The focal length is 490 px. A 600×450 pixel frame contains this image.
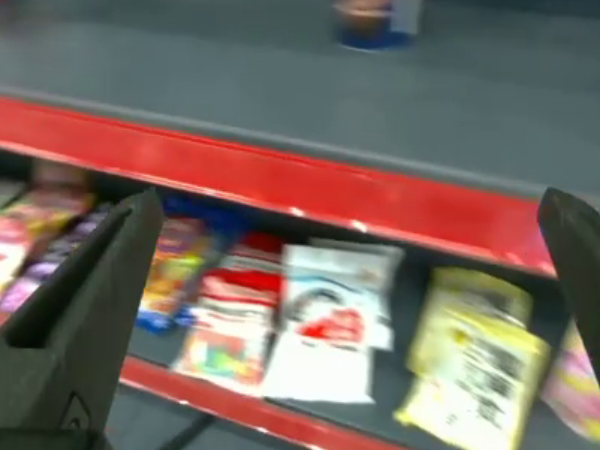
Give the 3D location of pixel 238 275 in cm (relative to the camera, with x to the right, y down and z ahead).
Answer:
(-9.0, 7.7, 74.2)

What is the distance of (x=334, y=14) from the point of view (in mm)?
516

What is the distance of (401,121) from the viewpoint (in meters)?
0.348

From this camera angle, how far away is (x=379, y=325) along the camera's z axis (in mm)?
676

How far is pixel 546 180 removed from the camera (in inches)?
11.44

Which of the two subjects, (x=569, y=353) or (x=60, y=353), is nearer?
(x=60, y=353)

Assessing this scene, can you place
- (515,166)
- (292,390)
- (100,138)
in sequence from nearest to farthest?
(515,166)
(100,138)
(292,390)

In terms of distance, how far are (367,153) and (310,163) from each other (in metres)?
0.037

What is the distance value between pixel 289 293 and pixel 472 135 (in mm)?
425

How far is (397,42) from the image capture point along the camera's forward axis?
43.4cm

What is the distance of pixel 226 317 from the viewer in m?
0.697

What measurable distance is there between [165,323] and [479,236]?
1.725 ft

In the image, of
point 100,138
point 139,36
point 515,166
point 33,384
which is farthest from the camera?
point 139,36

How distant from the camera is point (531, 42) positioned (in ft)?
1.465

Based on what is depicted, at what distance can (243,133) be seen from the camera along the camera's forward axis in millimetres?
345

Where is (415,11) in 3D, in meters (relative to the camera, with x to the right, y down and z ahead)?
(0.101, -0.187, 0.429)

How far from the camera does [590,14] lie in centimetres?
48.3

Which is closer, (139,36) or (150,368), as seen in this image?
(139,36)

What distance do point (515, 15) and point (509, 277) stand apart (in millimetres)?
394

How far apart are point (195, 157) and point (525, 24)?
13.96 inches

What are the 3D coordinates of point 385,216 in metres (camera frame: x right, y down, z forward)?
(0.055, -0.005, 0.317)

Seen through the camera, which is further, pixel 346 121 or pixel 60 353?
pixel 346 121

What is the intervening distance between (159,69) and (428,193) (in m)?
0.268
